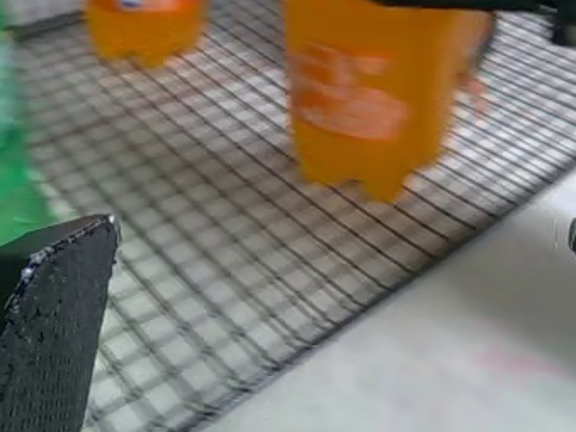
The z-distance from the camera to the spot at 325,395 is 20.1 centimetres.
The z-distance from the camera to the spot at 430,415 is 19.7 centimetres.
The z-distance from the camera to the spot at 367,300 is 23.0 centimetres.
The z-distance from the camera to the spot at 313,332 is 21.8 centimetres.
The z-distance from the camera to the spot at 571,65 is 36.6 centimetres.
